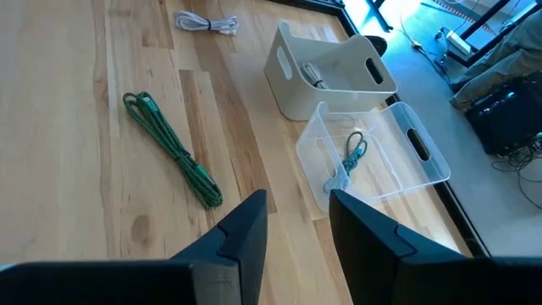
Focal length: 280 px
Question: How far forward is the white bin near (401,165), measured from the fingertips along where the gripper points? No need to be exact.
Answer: ~351 mm

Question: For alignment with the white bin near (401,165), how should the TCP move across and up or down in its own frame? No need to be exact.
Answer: 211 mm right, 134 mm down

